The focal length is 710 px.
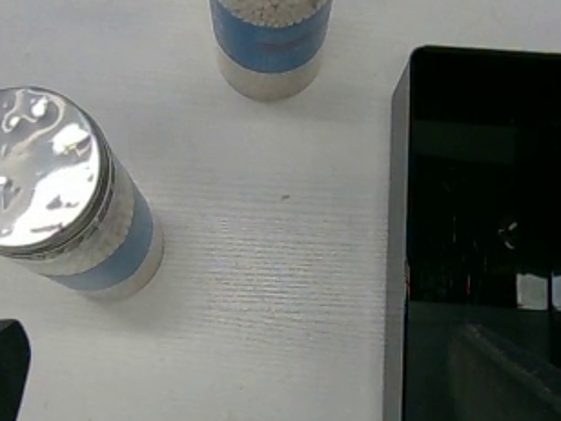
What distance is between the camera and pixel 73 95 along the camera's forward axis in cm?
39.9

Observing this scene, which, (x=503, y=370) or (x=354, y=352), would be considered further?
(x=354, y=352)

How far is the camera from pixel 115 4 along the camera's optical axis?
41.2 centimetres

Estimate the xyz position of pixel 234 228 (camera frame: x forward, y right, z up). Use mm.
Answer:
(384, -25, -10)

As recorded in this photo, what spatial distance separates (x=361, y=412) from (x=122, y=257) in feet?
0.489

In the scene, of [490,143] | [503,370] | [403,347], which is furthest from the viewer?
[490,143]

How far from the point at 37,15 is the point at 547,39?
29.1 cm

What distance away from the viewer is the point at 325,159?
1.292 ft

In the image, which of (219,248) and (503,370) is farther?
(219,248)

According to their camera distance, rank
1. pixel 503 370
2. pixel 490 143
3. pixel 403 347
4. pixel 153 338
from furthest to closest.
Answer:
pixel 490 143 > pixel 153 338 > pixel 403 347 > pixel 503 370

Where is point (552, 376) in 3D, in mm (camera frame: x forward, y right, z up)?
(110, 42, -26)

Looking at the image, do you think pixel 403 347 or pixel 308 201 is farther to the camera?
pixel 308 201

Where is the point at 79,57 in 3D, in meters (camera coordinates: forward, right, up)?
(0.404, -0.114, 0.086)

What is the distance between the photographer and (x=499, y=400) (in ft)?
0.387

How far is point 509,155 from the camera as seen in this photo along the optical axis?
39.6cm

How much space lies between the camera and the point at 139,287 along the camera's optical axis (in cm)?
36.7

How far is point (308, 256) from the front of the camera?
0.381m

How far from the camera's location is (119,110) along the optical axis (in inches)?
15.66

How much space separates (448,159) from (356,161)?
0.051 metres

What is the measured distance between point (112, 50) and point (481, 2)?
21.3cm

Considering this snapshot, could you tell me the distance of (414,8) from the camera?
41.6cm

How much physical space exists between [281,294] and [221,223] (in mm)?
50

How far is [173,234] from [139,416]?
3.82 inches
